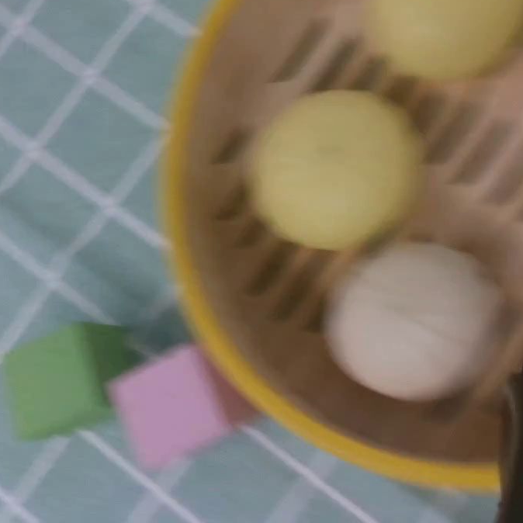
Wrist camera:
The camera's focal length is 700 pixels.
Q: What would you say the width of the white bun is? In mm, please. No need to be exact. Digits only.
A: 55
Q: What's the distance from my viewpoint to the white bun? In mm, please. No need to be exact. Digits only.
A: 213
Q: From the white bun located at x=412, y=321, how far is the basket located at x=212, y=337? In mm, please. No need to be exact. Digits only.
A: 65
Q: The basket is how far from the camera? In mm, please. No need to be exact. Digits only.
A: 227
